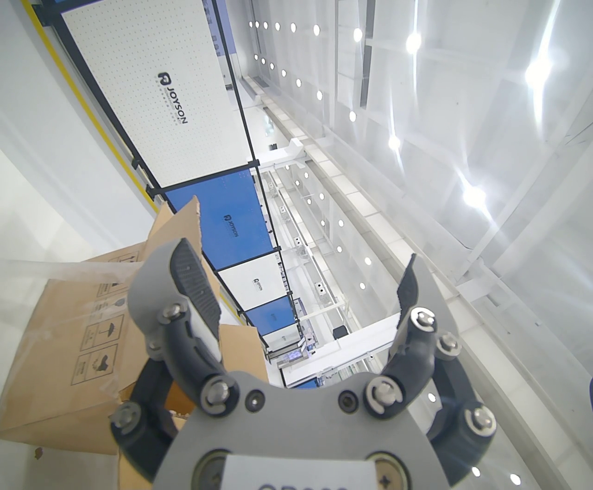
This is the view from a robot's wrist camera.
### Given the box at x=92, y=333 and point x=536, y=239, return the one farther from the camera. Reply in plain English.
Looks like point x=536, y=239.

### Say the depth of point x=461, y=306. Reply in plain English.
Maybe 15.3 ft.

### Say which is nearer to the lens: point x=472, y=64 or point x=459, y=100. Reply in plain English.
Looks like point x=472, y=64.

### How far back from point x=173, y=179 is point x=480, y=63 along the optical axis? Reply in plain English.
Depth difference is 2.0 ft.

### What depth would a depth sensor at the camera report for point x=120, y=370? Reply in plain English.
0.7 ft, roughly.

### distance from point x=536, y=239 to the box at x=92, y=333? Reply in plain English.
approx 15.8 ft

